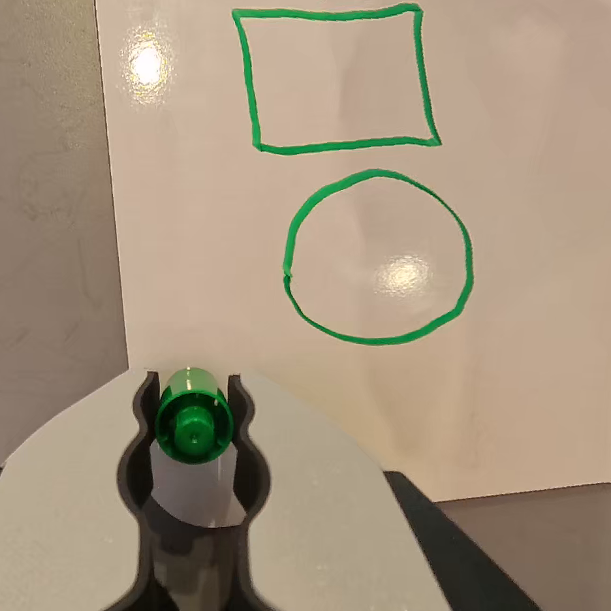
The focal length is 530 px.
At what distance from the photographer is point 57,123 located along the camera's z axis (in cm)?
15.5

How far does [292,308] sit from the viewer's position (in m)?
0.161

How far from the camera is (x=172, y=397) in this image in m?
0.114

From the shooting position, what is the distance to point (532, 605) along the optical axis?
0.231ft

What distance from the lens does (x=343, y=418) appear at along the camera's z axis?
156 millimetres

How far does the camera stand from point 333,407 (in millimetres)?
156

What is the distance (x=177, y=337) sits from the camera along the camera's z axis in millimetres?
147

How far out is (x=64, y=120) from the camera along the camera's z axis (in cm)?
15.6
